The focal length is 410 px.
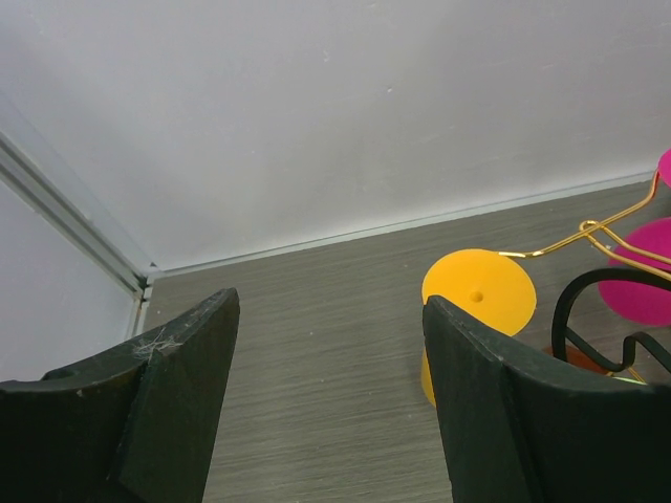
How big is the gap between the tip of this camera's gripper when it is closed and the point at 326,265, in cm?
50.4

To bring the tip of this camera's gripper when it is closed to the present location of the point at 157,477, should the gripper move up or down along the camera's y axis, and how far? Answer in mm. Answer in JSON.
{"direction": "down", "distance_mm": 29}

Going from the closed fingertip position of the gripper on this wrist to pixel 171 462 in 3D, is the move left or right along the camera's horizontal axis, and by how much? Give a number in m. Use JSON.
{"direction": "left", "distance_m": 0.034}

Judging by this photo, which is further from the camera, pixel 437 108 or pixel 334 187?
pixel 334 187

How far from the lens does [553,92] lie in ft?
1.736

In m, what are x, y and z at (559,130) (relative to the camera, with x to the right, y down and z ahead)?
(0.316, -0.174, 0.576)

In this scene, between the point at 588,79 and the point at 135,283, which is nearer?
the point at 588,79

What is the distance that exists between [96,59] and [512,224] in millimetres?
590

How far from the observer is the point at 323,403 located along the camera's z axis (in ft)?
1.716

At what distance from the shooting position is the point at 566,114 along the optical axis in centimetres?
55.7

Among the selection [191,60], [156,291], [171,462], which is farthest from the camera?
[156,291]

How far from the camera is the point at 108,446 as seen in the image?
0.065 metres

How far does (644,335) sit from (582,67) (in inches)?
14.21

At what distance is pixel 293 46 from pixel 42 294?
1.495ft

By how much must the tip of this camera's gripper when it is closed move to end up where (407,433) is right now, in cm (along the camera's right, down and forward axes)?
(8.7, 19.5, 33.3)

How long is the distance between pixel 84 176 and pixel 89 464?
1.974 feet

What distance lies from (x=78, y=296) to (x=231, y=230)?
24.4 cm

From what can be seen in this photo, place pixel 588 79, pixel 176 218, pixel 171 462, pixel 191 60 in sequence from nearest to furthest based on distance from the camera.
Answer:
1. pixel 171 462
2. pixel 191 60
3. pixel 588 79
4. pixel 176 218

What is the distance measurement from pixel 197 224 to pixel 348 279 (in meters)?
0.255

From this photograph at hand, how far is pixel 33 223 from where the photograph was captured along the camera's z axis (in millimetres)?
546

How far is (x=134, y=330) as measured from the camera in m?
0.670

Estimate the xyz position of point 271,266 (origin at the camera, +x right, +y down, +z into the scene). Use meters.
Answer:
(-0.106, 0.022, 0.676)

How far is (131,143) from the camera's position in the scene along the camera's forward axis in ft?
1.731

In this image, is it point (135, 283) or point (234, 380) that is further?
point (135, 283)

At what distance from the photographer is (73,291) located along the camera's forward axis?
1.966ft

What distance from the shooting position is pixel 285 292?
2.093 feet

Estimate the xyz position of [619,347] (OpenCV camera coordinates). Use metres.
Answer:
(0.344, 0.114, 0.494)
